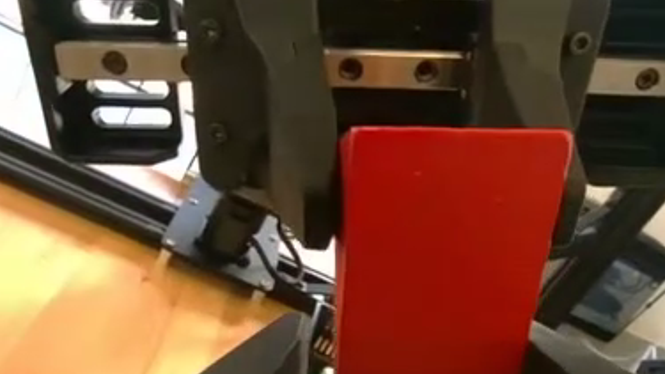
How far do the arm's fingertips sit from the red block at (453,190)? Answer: Looks like 32 millimetres.
